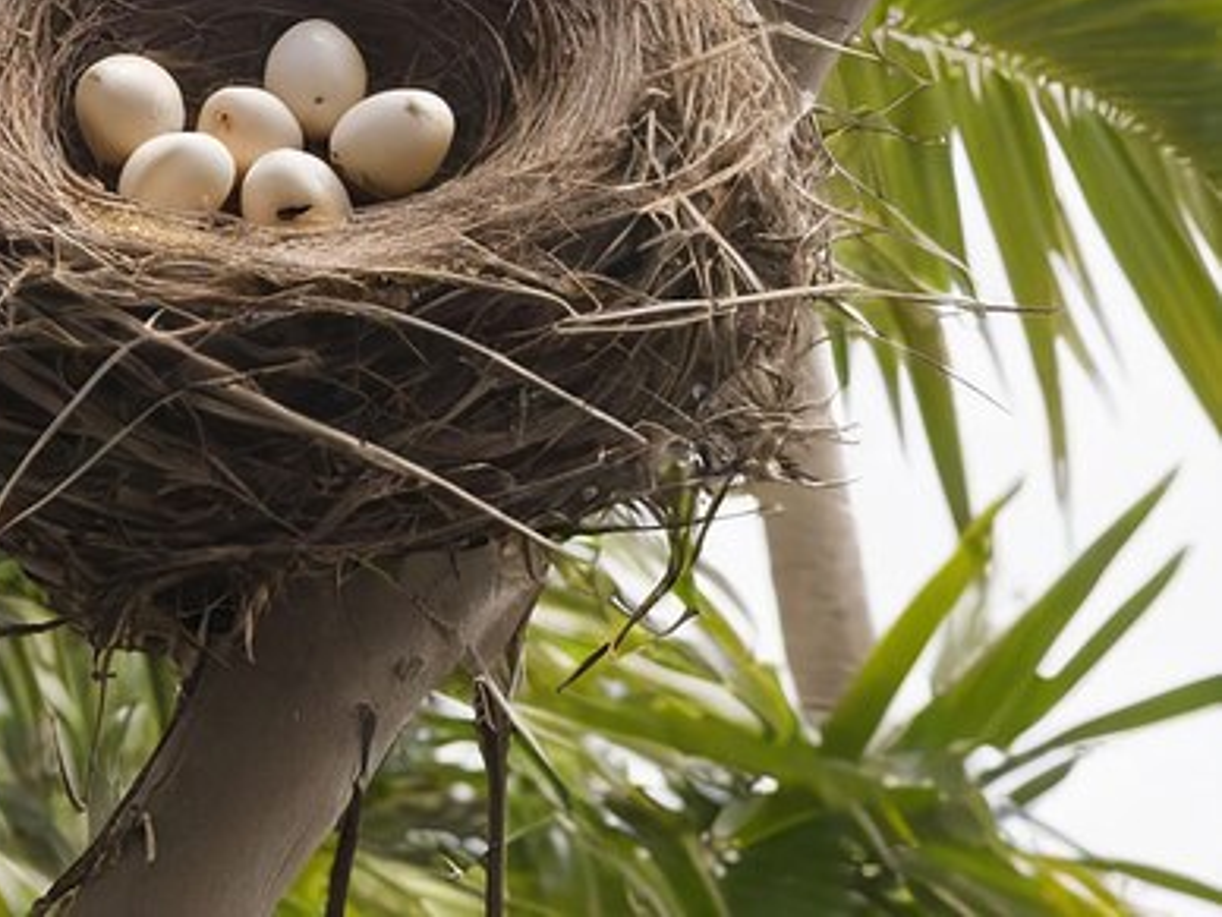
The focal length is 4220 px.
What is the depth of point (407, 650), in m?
0.934
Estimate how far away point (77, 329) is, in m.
0.865
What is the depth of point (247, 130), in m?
1.035
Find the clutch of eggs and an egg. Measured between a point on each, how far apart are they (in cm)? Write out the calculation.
Clutch of eggs: pixel (266, 133), depth ≈ 103.4 cm
Egg: pixel (316, 74), depth ≈ 104.5 cm
Gap in the image plane ≈ 2.0 cm
Depth gap = 104.5 - 103.4 = 1.1 cm
Total distance = sqrt(gap in the image plane^2 + depth gap^2) = sqrt(2.0^2 + 1.1^2) = 2.3 cm
